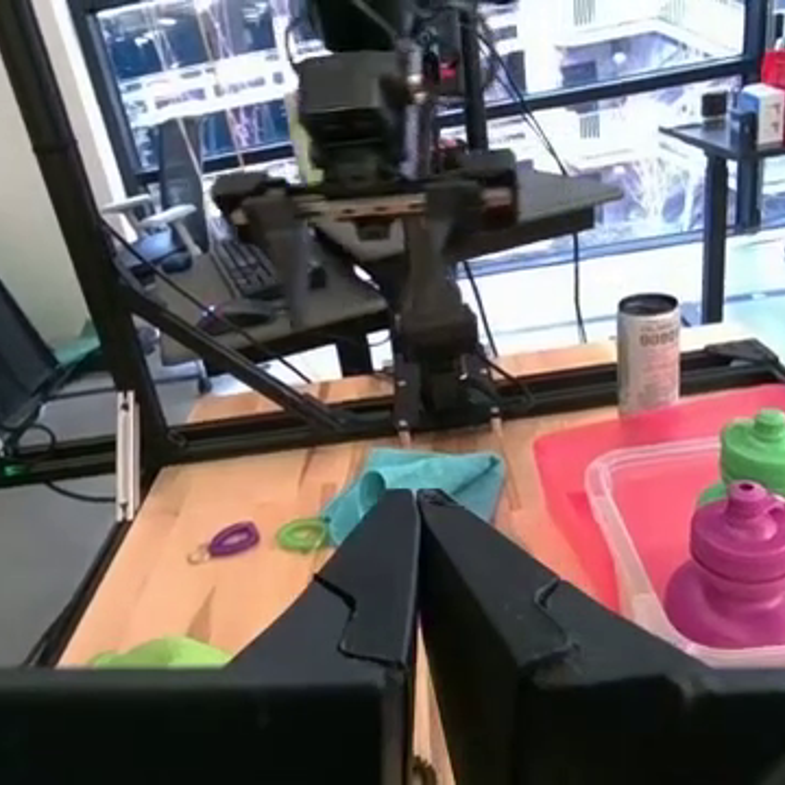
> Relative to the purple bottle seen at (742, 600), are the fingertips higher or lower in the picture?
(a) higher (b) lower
a
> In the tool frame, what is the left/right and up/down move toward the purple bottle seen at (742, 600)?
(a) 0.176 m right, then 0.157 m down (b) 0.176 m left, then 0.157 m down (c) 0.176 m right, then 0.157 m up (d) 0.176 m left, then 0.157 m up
a
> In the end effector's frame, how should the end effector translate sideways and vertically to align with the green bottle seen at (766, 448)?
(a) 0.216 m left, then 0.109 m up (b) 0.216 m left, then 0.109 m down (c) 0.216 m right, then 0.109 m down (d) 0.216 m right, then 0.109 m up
c
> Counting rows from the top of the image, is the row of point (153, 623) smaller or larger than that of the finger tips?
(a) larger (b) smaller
a
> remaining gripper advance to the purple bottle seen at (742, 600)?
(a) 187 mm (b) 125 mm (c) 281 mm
a
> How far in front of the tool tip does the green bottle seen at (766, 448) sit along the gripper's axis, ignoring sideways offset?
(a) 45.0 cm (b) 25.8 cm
b
